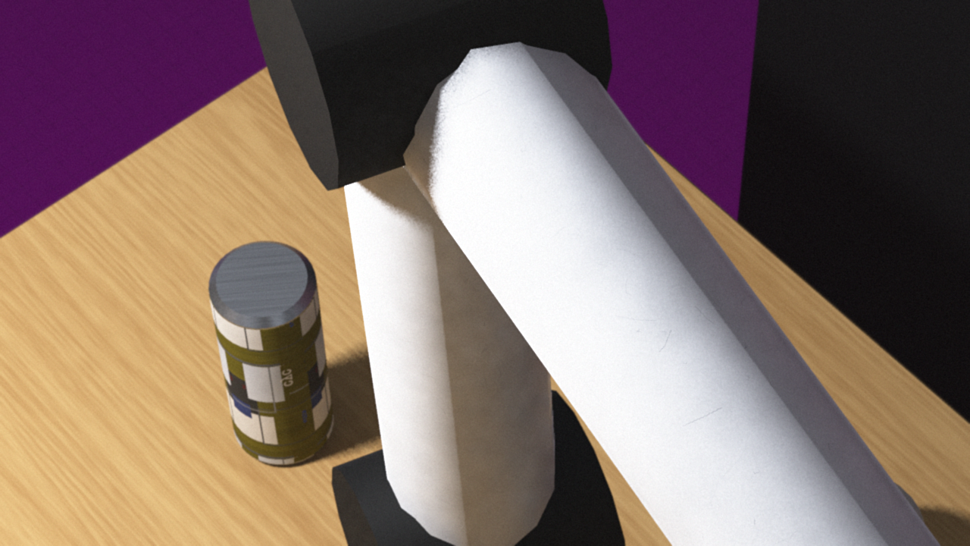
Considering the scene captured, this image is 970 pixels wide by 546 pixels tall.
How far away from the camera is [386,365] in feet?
3.388

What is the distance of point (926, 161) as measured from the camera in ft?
6.136

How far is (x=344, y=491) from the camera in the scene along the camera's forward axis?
3.743 feet

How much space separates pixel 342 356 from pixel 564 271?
55.9 cm

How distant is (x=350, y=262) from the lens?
1.453 m

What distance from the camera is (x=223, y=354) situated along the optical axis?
130.9 cm

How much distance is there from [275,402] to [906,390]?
13.33 inches

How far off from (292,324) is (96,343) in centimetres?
19.0

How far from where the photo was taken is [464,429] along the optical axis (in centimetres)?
104.4

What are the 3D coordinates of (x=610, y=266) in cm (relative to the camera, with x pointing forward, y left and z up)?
(86.6, -4.1, 0.2)

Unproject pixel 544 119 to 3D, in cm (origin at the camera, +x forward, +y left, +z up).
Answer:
(87.8, -2.0, 5.1)

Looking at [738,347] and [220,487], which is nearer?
[738,347]

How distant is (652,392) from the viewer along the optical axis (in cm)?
85.9

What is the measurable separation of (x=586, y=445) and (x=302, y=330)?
0.704 ft

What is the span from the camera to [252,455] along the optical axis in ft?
4.505

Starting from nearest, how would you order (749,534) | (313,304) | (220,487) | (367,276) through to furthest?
(749,534), (367,276), (313,304), (220,487)

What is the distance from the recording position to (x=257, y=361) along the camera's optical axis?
1294mm

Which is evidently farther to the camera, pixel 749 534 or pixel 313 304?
pixel 313 304

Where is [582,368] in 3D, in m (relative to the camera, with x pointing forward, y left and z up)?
(0.873, -0.032, -0.032)

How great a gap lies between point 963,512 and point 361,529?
37.4 cm

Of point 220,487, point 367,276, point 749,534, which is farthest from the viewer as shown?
point 220,487

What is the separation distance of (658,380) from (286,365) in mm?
468
